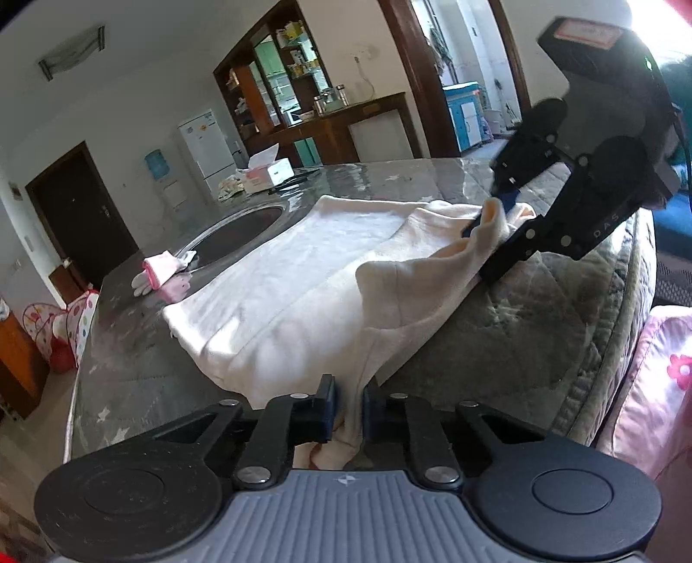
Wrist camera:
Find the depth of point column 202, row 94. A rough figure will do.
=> Point column 202, row 94 sits about 3.5m away.
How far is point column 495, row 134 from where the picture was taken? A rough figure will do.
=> Around 3.1m.
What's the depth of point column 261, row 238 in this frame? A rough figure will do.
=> It's about 0.5m away.
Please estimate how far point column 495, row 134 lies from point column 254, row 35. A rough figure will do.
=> I get 3.0m.
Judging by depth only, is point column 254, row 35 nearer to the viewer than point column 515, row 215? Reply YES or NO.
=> NO
